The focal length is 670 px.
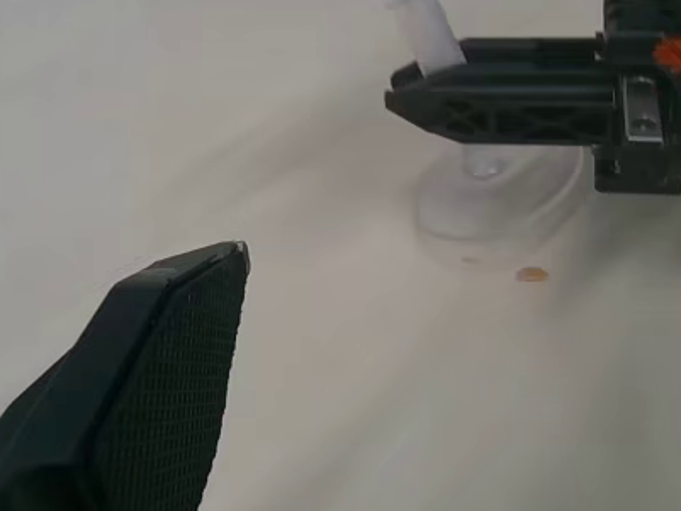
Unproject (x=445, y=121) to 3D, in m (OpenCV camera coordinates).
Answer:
(0.034, -0.043, 0.211)

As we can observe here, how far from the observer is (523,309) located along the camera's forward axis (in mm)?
223

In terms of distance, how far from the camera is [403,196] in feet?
0.906

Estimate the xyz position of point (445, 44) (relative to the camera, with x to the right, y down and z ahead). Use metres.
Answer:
(0.033, -0.066, 0.204)

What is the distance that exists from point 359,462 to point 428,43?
127 mm

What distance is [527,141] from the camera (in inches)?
8.08

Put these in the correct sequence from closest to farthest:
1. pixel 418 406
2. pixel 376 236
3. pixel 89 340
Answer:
pixel 89 340 → pixel 418 406 → pixel 376 236

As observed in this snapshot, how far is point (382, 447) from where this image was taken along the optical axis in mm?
197

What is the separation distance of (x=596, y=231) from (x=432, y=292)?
0.223 ft

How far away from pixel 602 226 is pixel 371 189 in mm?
96

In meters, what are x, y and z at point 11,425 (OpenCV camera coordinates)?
(-0.030, 0.015, 0.066)

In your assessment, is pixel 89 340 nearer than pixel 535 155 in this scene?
Yes

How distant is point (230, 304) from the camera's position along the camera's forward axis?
0.325 ft

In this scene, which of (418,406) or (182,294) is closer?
(182,294)

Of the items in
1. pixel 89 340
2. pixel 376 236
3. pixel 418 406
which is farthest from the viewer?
pixel 376 236

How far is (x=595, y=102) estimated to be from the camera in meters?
0.184

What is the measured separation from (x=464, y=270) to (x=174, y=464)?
0.578ft

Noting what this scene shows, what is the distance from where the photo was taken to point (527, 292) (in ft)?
0.748

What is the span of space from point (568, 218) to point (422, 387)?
93 mm

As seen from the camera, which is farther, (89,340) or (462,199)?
(462,199)

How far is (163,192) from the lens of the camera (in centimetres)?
30.4

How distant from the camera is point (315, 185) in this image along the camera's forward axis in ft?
0.953

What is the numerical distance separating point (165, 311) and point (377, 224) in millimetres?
194
